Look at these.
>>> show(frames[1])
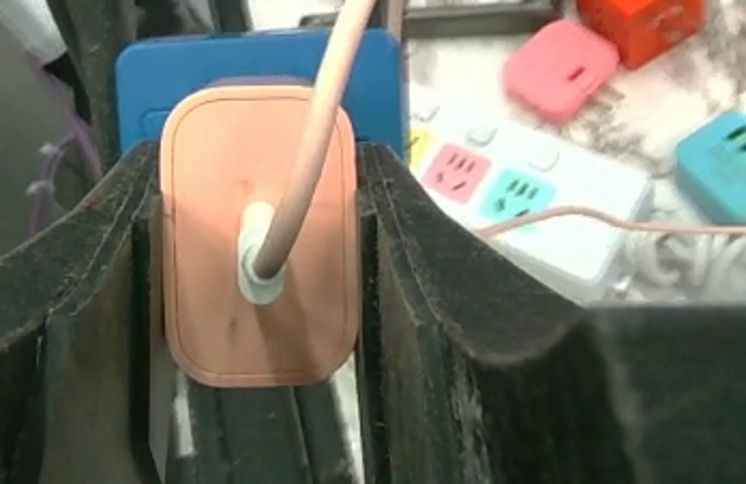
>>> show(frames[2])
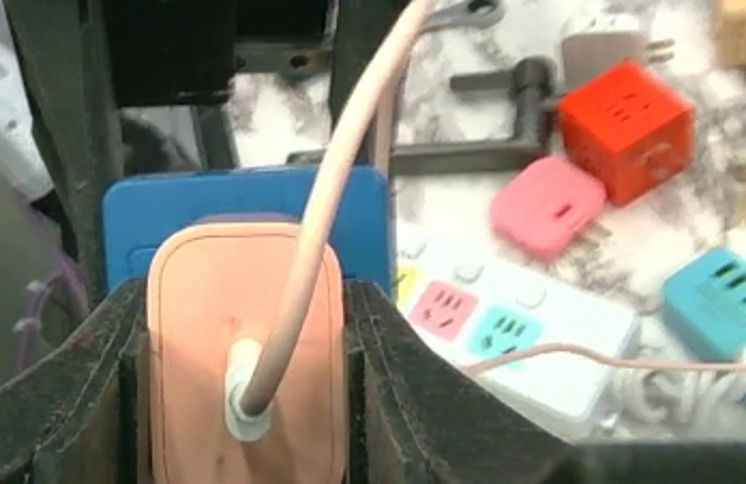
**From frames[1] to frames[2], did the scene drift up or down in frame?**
Down

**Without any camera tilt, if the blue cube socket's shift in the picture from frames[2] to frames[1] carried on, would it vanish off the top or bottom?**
Top

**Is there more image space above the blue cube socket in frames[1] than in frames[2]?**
No

